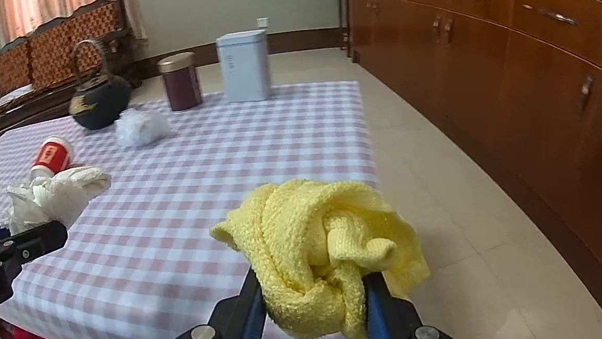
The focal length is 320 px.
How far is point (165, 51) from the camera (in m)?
2.396
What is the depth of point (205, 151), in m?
0.429
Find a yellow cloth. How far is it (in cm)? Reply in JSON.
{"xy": [310, 239], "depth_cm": 10.6}
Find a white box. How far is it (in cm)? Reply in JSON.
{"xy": [244, 51], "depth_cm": 50.5}
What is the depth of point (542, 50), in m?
0.671
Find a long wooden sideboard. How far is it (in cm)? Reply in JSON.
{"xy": [501, 60], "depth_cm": 85.7}
